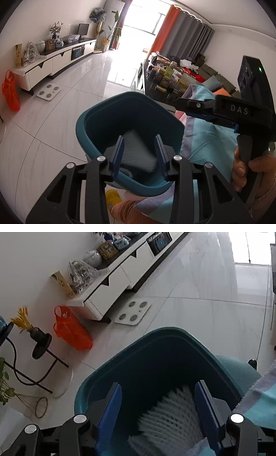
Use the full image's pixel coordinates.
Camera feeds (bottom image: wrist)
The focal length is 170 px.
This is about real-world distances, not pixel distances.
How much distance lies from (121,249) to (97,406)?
1.825m

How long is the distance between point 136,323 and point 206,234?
5.787 feet

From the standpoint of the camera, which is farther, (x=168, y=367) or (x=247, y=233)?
(x=247, y=233)

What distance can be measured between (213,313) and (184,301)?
28.8 centimetres

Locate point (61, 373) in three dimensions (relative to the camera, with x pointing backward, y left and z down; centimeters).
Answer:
(-153.7, 73.9, 27.6)

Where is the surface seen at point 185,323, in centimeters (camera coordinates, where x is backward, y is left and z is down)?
(-114.4, -32.1, -13.9)

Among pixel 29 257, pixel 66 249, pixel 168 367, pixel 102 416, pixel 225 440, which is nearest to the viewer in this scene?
pixel 225 440

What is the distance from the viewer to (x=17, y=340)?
4.164ft

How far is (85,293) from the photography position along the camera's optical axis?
1393 millimetres

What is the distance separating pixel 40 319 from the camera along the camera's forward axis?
1409mm

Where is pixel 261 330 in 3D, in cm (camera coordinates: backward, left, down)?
(-81.8, -70.6, -8.0)

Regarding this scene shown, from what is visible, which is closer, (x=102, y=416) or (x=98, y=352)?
(x=102, y=416)

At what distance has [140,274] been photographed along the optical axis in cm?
170.3

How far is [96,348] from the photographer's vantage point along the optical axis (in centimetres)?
146.4

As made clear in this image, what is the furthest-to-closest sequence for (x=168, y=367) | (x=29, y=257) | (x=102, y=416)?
(x=29, y=257), (x=168, y=367), (x=102, y=416)

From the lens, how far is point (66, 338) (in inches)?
55.91

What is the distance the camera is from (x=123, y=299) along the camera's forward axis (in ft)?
5.747

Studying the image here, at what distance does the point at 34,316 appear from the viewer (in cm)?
136.9

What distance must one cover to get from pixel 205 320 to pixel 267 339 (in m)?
0.427

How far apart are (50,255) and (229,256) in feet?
5.717

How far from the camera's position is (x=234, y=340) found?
88.1cm

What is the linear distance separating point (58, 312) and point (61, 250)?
0.611 meters

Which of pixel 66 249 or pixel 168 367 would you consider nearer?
pixel 168 367
